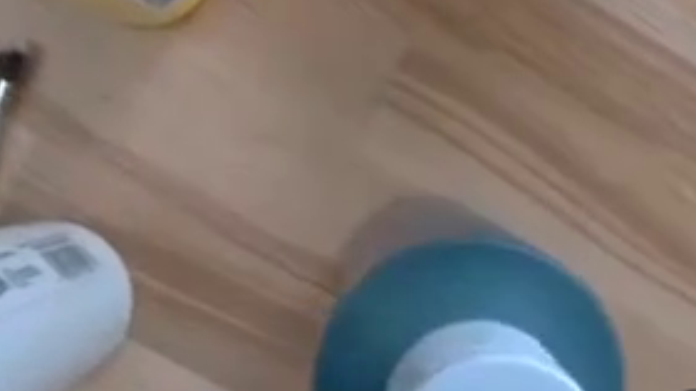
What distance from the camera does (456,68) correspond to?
252 mm

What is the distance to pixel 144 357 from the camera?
260mm

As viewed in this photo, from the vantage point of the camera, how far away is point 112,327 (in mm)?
242

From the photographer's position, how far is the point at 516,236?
25.4 cm

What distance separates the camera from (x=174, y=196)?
257 millimetres

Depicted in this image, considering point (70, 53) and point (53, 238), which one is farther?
point (70, 53)

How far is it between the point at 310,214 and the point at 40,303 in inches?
3.51

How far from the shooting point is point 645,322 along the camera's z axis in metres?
0.252

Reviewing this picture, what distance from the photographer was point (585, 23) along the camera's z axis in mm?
249

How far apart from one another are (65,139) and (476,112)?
128 millimetres

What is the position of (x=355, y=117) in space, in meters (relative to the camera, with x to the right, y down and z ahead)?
(0.003, -0.024, 0.254)

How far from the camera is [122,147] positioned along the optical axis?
0.257m

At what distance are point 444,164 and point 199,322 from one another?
9.3 centimetres

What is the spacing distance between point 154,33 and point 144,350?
99mm

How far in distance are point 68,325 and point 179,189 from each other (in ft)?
0.214

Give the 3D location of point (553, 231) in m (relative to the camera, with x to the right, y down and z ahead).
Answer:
(0.066, 0.012, 0.253)

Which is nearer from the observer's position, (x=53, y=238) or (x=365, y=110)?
(x=53, y=238)

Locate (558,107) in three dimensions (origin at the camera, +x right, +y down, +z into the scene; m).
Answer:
(0.066, -0.027, 0.251)

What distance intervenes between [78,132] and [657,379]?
0.201m

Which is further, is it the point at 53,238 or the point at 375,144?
the point at 375,144

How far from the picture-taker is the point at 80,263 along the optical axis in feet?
0.754
